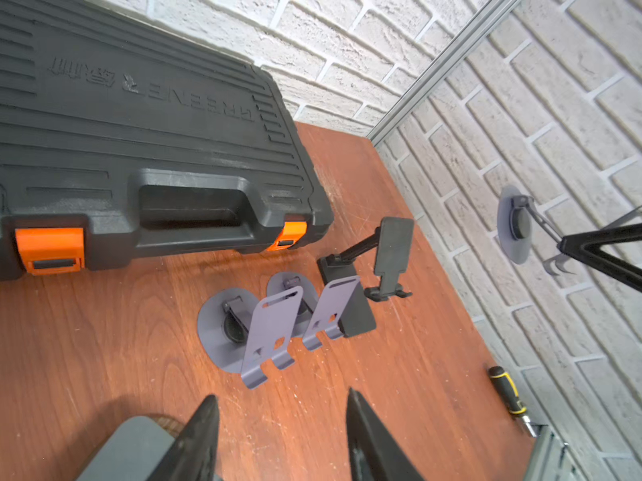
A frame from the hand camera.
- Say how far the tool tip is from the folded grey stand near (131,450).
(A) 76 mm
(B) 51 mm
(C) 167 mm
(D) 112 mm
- C
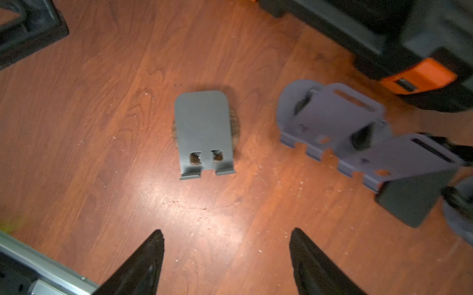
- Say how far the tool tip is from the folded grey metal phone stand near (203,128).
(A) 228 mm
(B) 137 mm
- B
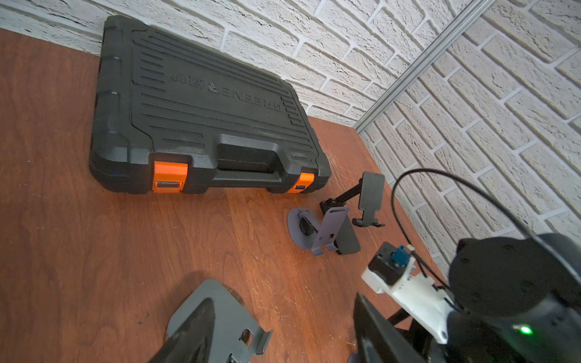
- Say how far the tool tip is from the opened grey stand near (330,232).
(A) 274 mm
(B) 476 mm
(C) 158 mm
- A
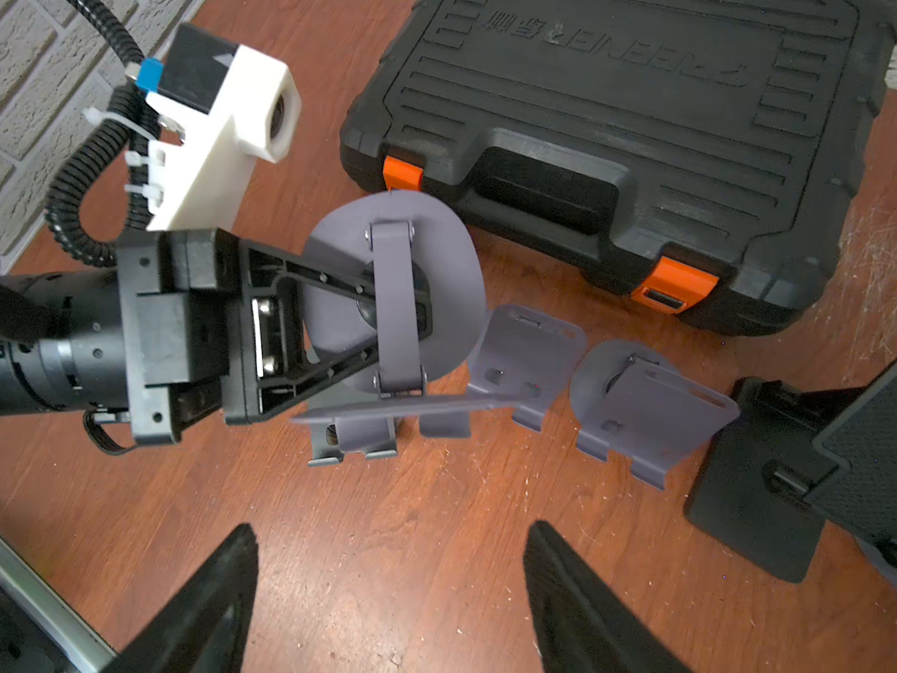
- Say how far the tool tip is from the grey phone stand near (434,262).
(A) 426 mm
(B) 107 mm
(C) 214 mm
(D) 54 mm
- B
